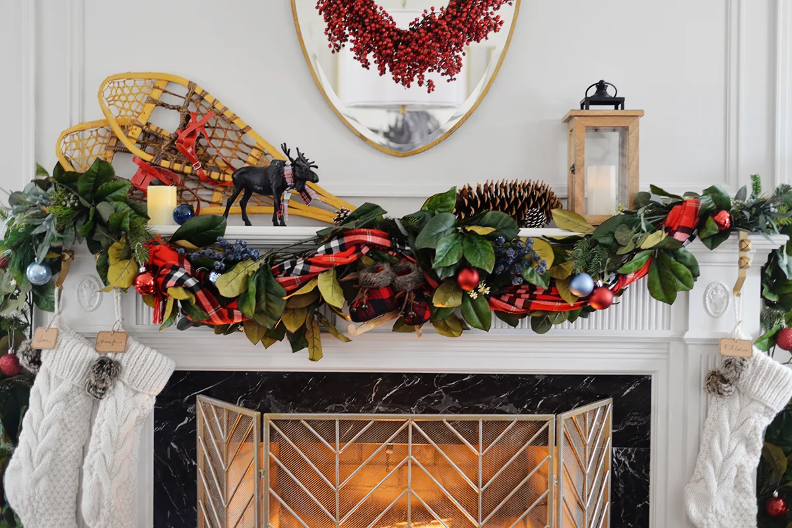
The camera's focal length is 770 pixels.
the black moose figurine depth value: 1.9 m
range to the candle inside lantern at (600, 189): 2.0 m
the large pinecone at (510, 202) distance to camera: 2.0 m
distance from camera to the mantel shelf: 1.9 m
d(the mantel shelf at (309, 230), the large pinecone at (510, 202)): 0.5 m
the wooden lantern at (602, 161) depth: 2.0 m
